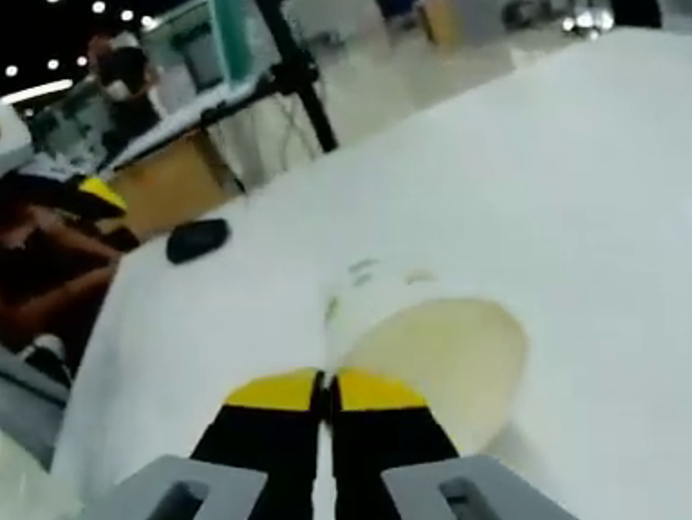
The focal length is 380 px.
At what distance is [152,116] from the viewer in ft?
6.954

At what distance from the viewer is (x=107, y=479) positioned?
0.714 ft

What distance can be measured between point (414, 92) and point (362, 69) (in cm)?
181.5

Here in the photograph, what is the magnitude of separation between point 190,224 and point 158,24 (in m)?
6.024

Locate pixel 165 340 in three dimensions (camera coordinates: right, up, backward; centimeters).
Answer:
(-17.5, -8.5, -34.4)

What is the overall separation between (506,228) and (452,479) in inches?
10.68

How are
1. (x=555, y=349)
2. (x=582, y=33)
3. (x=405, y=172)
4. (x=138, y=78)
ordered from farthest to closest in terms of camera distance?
(x=582, y=33) → (x=138, y=78) → (x=405, y=172) → (x=555, y=349)

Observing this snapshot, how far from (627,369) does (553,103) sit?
0.421m

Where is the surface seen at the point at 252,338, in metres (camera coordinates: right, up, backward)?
(-0.076, -0.067, -0.308)

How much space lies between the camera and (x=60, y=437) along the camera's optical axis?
0.858ft

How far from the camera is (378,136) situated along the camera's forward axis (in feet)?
1.904

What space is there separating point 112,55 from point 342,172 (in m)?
2.358

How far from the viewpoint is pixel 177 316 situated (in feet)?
1.214

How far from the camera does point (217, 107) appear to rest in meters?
0.487

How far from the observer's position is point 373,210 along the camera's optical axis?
406 mm

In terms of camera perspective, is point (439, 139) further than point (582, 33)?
No

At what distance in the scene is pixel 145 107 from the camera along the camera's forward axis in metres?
2.102

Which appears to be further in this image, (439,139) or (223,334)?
(439,139)

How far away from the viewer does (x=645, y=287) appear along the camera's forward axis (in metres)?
0.196

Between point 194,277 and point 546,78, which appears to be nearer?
point 194,277

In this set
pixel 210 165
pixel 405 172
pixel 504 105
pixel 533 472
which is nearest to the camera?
pixel 533 472

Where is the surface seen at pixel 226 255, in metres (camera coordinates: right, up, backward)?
(-0.141, 0.003, -0.441)

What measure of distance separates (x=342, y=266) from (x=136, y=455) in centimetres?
24.1
